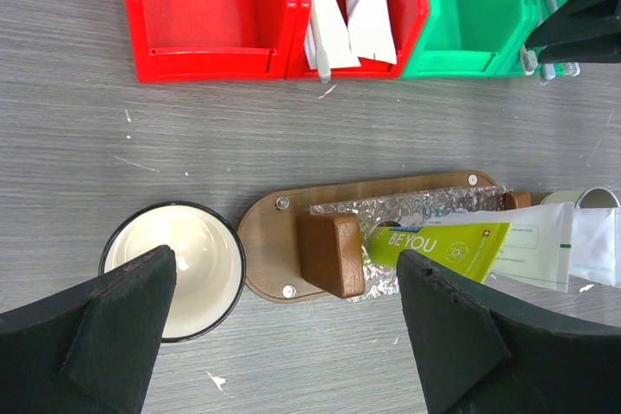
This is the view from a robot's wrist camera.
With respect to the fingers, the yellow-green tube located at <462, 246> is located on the right.
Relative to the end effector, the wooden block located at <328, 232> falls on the right.
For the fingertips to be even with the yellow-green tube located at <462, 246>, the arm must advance 4.0 cm.
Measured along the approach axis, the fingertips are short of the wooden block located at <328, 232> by 8.0 cm.
